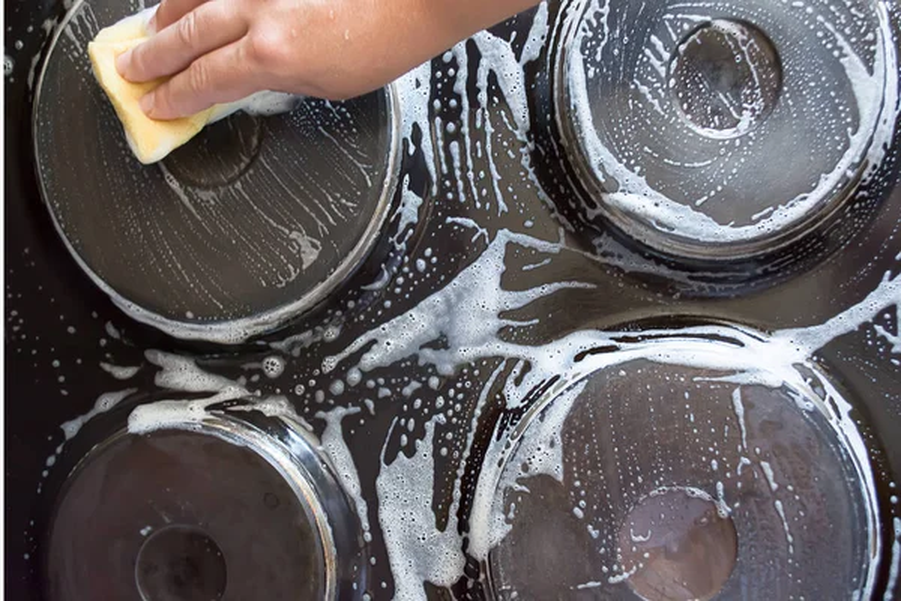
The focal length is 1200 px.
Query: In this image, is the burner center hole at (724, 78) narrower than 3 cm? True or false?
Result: False
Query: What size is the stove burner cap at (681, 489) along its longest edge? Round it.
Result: 18 cm
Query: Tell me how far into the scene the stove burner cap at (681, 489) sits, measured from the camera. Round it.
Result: 56 cm
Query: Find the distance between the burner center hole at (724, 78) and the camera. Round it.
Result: 57 cm
